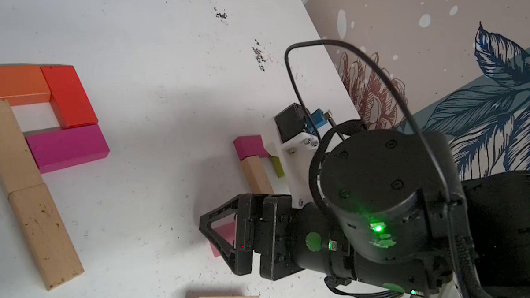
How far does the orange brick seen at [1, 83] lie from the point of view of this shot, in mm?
248 millimeters
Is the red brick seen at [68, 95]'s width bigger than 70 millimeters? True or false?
false
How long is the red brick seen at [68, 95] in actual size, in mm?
61 millimeters
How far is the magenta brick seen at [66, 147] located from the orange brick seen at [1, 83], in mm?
69 millimeters
